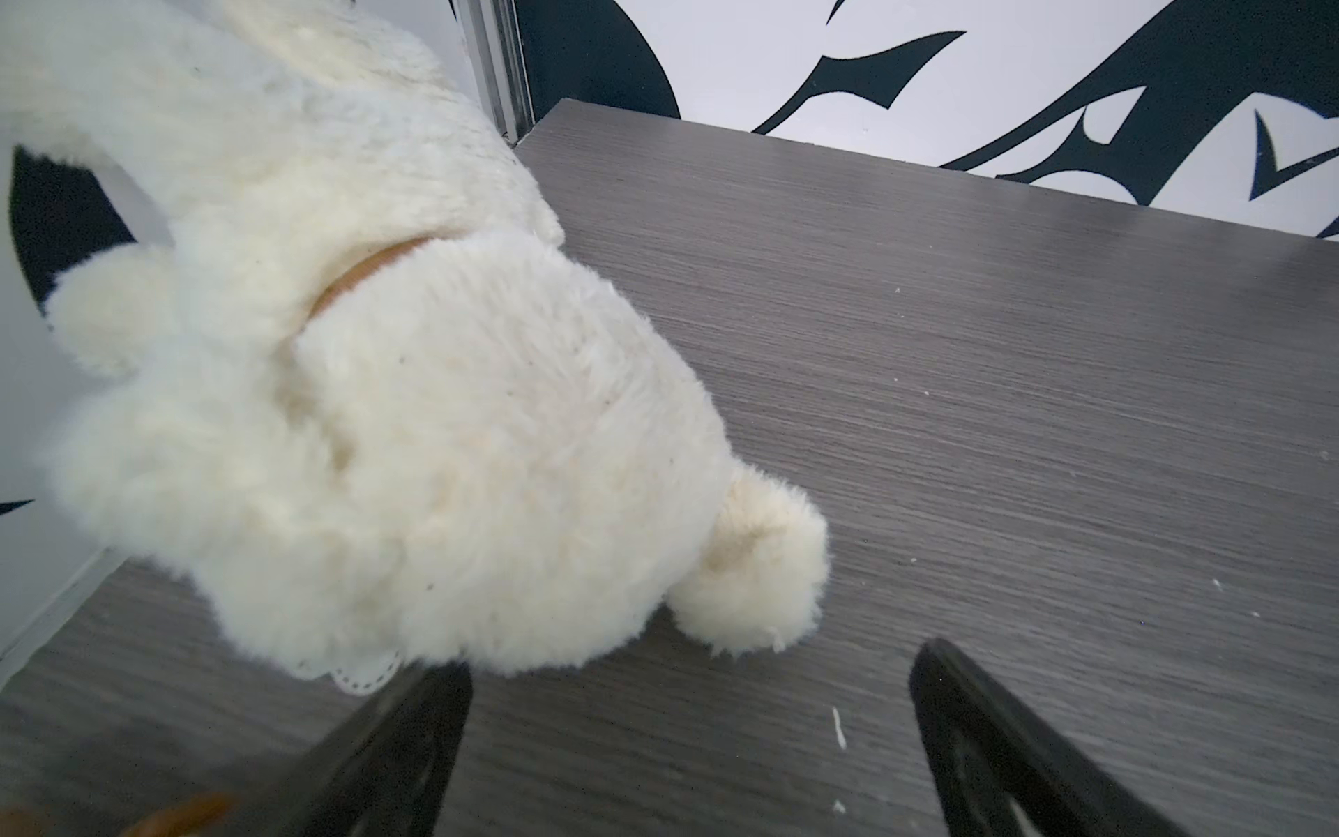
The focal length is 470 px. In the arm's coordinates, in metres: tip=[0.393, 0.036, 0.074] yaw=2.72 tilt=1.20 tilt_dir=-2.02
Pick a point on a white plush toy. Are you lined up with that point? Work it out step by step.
White plush toy: pixel (362, 398)
Spot straight below the gripper: (664, 729)
Offset right in the picture: about -0.061 m
Offset up in the picture: about 0.033 m
Picture right, in the arm's axes = (cos(yaw), sin(yaw)) = (cos(2.72), sin(2.72)) = (-0.912, 0.409)
Picture up, in the arm's axes = (-sin(yaw), cos(yaw)) = (-0.409, -0.912)
Move = offset right * picture right + offset up * picture up = -0.061 * (-0.912, 0.409) + 0.033 * (-0.409, -0.912) = (0.042, -0.055) m
Target = tip + move = (0.393, 0.036) + (0.042, -0.055) = (0.435, -0.019) m
Length of the move = sqrt(0.042^2 + (-0.055)^2) = 0.069 m
Lined up (within 0.02 m)? 0.069 >= 0.02, so no
